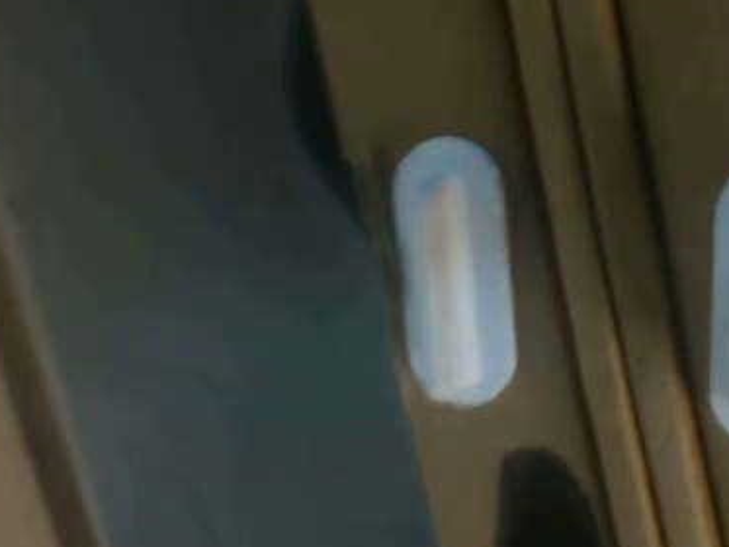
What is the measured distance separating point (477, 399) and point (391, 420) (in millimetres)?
23

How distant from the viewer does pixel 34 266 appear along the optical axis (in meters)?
0.213

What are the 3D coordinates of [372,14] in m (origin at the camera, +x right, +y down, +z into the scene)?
(0.001, -0.037, 0.171)

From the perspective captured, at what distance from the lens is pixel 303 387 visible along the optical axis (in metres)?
0.196

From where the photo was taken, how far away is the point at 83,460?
0.219m

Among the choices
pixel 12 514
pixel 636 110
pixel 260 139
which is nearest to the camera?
pixel 636 110

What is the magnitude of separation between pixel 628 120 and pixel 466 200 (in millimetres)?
24

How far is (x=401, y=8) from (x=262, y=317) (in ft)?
0.187

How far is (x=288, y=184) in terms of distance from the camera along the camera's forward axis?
189mm

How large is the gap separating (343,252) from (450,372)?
0.029m

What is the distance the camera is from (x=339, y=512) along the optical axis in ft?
0.653

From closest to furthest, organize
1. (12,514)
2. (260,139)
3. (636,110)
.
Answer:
(636,110)
(260,139)
(12,514)

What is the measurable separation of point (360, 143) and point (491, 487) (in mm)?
57

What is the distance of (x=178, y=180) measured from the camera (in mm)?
197

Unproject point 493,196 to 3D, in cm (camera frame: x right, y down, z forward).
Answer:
(1.8, -1.1, 16.7)

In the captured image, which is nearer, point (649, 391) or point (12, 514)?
point (649, 391)

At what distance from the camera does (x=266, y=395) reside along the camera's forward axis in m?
0.199

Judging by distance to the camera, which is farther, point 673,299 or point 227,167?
point 227,167

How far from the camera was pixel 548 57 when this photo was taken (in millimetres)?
162

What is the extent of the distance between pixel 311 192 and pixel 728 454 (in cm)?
7.4

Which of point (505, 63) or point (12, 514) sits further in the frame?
point (12, 514)

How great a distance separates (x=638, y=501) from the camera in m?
0.174

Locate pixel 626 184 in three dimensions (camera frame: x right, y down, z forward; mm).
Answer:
(36, -12, 163)
